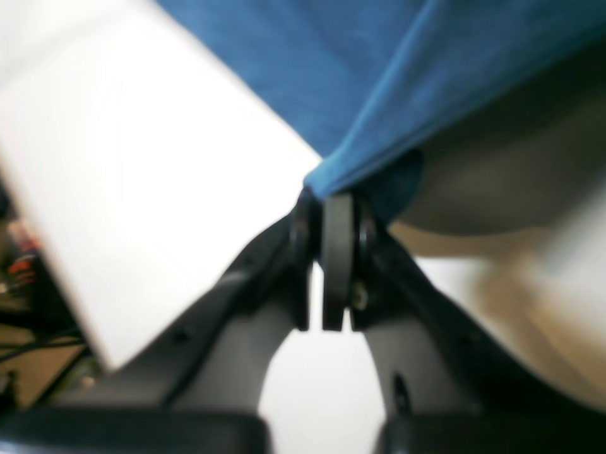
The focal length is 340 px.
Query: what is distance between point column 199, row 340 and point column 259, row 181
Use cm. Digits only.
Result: 20
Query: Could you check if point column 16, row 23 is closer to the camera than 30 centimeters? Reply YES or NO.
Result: NO
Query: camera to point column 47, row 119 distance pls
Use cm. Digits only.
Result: 41
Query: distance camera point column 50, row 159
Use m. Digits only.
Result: 0.41
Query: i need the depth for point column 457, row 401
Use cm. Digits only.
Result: 5
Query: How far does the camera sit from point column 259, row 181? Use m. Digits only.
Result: 0.26
